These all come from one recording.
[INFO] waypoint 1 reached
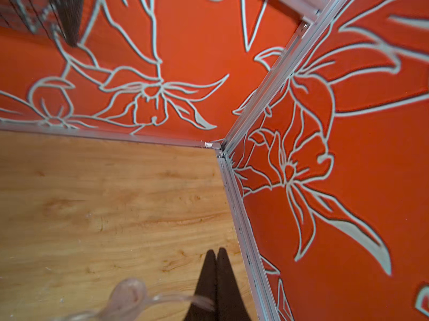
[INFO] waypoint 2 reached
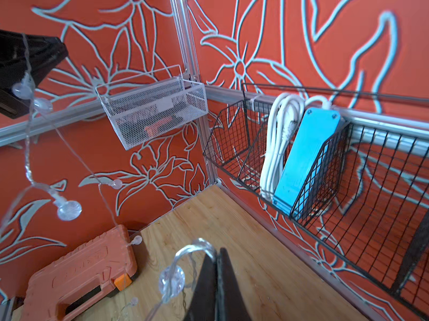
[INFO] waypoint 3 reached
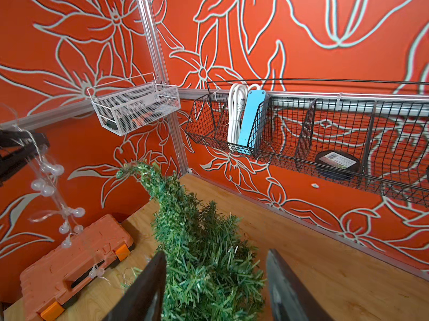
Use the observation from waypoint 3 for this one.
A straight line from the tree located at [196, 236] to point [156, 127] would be 68.1 centimeters long.
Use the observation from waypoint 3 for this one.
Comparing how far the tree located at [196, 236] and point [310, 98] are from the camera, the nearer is the tree located at [196, 236].
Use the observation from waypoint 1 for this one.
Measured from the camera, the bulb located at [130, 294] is 30.8 centimeters away.
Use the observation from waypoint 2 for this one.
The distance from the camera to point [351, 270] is 42.1 centimeters.
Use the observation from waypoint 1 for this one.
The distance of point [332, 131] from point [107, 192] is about 45.3 centimeters.
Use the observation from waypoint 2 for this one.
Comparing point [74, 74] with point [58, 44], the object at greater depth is point [74, 74].
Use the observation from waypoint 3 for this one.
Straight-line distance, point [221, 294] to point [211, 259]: 3.9 centimeters.
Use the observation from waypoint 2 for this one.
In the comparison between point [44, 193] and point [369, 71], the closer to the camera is point [369, 71].
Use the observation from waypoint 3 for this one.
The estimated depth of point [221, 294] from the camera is 21.2 centimeters.
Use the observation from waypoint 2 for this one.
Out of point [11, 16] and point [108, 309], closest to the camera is point [11, 16].
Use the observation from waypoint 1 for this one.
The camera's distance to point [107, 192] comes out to 38.0 centimeters.
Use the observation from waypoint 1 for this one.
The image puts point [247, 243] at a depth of 46.6 centimeters.
